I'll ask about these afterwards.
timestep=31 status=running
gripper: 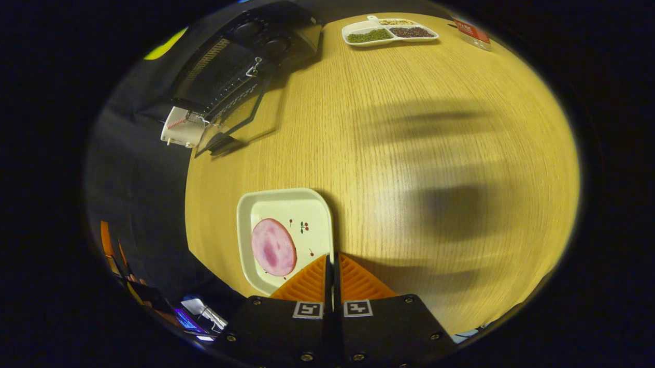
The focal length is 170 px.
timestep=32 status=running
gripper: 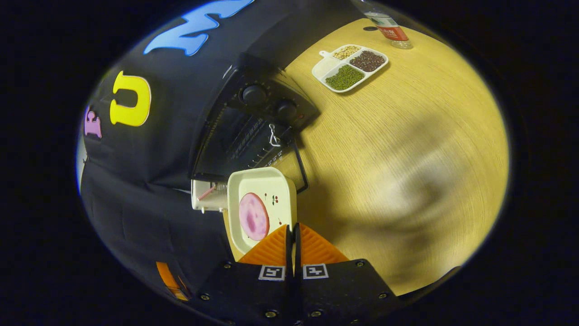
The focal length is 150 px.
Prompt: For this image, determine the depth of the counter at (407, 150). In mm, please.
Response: 150 mm

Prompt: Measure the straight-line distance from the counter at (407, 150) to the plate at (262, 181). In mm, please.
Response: 207 mm

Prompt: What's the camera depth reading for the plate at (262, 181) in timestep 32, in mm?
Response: 185 mm

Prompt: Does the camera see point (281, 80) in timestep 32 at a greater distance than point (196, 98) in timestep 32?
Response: No

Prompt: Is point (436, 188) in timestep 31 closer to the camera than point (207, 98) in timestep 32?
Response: Yes

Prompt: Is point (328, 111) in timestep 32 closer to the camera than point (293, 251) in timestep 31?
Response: No

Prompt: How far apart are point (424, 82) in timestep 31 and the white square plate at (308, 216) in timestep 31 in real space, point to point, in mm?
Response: 196 mm

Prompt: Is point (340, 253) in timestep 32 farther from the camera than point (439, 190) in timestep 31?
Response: No

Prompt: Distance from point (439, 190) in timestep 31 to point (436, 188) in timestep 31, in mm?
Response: 3 mm

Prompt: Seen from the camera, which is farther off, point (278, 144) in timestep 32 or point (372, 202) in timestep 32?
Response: Point (278, 144) in timestep 32

